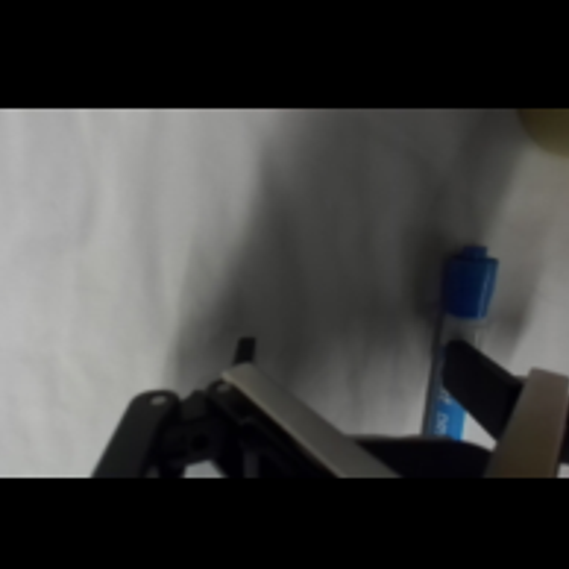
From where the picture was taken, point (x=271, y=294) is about 16.1 cm away.
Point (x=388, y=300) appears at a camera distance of 16.2 cm.
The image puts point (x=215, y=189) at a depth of 15.1 cm.
